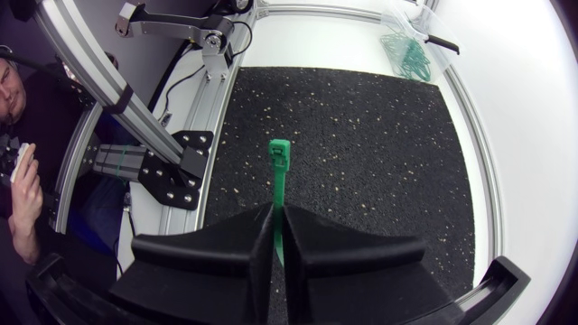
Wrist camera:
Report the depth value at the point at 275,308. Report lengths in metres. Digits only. 0.270
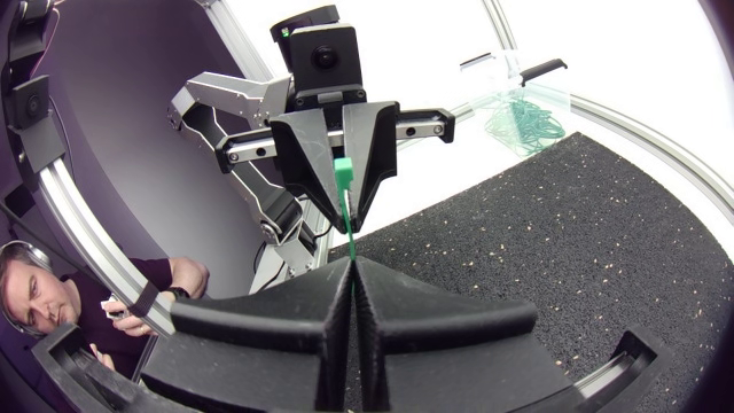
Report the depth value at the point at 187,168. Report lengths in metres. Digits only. 1.478
